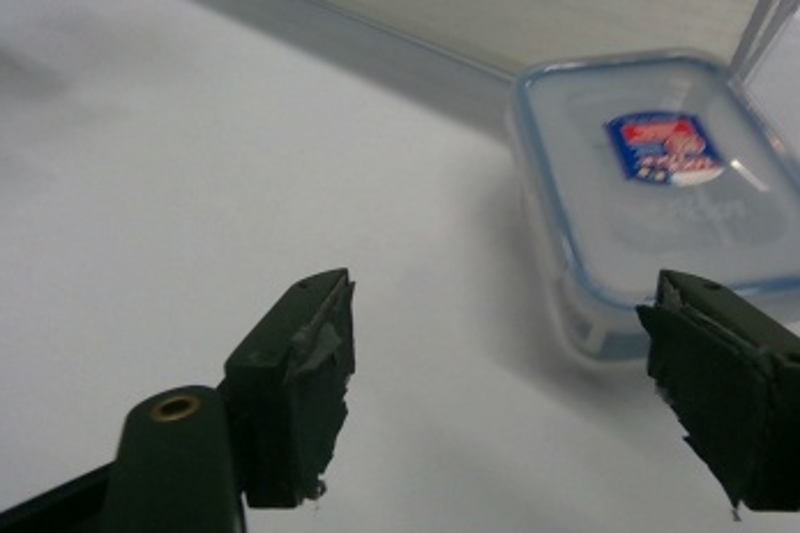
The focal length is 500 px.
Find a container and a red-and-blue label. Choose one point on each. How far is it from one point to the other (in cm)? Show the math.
Container: pixel (669, 185), depth ≈ 16.9 cm
Red-and-blue label: pixel (667, 151), depth ≈ 17.8 cm
Gap in the image plane ≈ 1.4 cm
Depth gap = 17.8 - 16.9 = 0.9 cm
Straight-line distance = √(gap in the image plane² + depth gap²) = √(1.4² + 0.9²) = 1.7 cm
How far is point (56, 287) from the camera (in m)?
0.219
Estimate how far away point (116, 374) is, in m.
0.194
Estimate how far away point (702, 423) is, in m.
0.083
